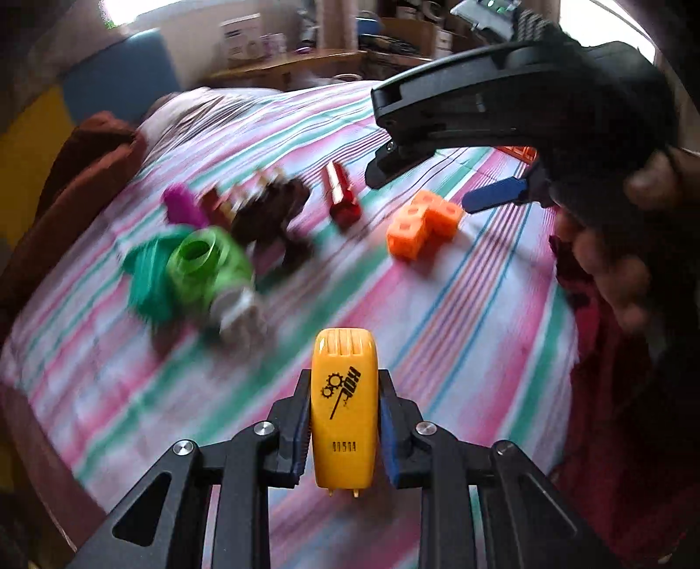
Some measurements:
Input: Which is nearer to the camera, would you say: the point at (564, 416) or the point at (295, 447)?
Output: the point at (295, 447)
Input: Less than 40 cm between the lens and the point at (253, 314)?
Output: yes
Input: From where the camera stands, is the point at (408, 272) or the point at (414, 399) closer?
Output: the point at (414, 399)
